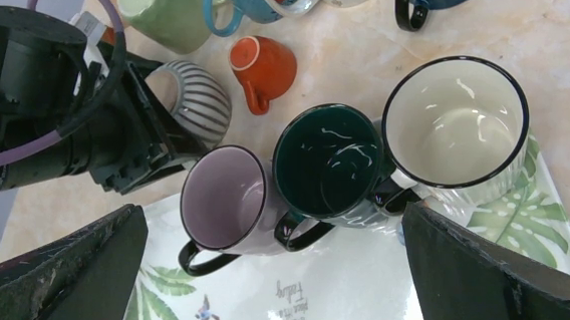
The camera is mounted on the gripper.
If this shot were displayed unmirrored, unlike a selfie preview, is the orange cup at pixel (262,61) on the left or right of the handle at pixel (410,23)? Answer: left
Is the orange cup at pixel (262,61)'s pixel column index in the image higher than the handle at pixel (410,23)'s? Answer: no
